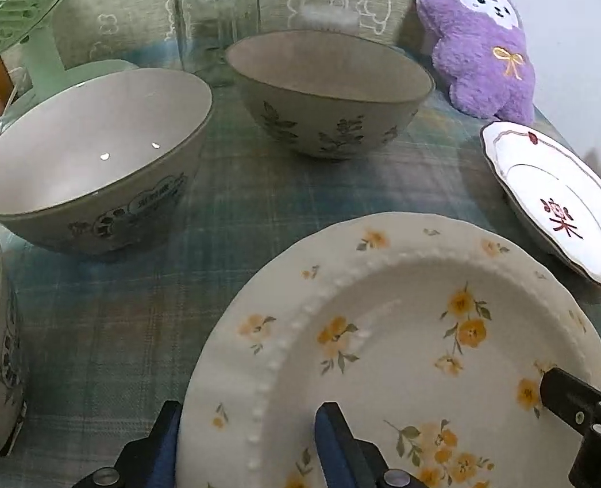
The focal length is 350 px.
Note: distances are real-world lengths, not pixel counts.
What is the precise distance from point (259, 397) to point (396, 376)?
0.209 feet

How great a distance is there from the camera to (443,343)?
0.488ft

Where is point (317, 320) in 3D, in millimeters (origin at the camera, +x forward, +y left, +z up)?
(129, -7, -28)

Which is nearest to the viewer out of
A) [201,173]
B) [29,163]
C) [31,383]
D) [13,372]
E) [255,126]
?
[13,372]

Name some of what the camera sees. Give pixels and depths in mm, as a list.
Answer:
- yellow-flowered plate (405,320): 150 mm
- leaf-patterned bowl (330,89): 244 mm

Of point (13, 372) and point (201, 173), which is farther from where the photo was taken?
point (201, 173)

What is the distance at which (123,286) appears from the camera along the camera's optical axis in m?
0.163

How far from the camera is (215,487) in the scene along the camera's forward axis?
83 millimetres

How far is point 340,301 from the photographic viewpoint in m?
0.136

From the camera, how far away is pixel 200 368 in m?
0.108

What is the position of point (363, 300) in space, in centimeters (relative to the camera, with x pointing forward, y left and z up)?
(14.2, -2.6, -2.2)

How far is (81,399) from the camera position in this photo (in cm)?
12.3

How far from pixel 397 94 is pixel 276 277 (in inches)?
6.50

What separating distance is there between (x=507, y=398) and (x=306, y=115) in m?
0.169

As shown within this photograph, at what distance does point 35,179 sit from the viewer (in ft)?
0.506

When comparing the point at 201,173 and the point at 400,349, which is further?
the point at 201,173

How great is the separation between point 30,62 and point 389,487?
15.51 inches

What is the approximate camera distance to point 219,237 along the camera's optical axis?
0.616ft
